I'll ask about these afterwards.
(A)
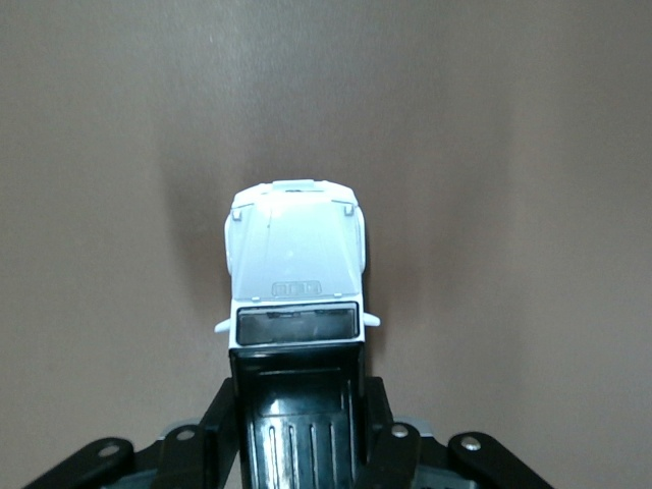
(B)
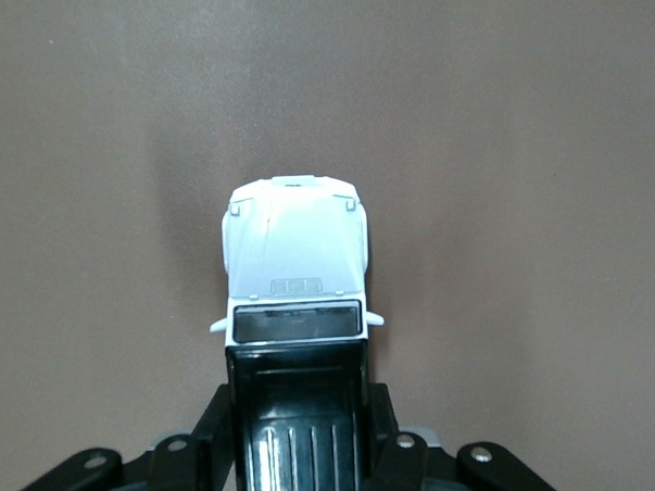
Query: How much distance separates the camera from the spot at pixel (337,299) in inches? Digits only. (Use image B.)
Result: 5.6
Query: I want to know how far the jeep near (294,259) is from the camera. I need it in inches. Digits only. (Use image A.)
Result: 5.6
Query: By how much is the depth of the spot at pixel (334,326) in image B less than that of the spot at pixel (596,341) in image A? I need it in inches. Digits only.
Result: 1.8
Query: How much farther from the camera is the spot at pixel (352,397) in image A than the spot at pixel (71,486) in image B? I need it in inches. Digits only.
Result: 1.4
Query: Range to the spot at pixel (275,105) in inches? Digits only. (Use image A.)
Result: 6.3
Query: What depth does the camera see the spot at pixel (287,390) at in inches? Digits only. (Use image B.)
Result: 5.2
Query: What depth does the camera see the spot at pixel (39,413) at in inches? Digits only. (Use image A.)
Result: 7.0
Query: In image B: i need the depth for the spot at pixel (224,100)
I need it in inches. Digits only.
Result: 6.5
